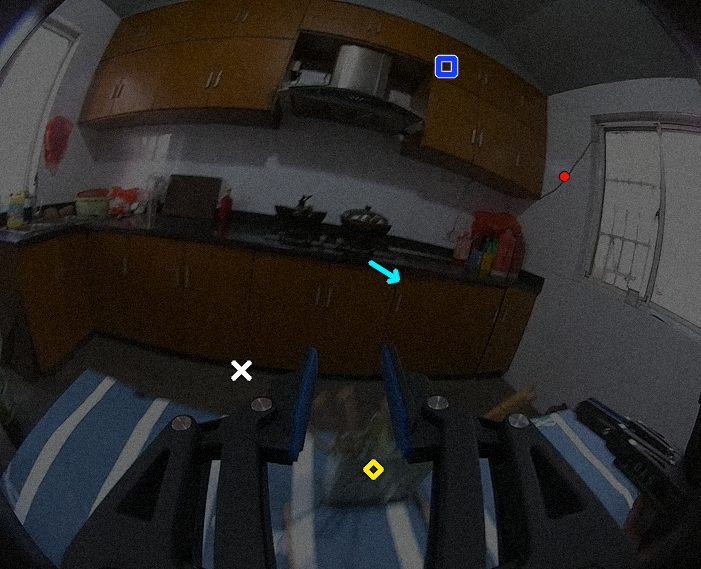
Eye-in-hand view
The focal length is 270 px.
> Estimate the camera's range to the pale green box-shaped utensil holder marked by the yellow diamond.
I'd estimate 0.24 m.
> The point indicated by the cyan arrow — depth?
Around 1.42 m.
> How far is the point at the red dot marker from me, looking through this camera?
Roughly 1.41 m.
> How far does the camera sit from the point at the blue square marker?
It's about 1.27 m away.
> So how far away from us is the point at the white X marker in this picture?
1.42 m from the camera.
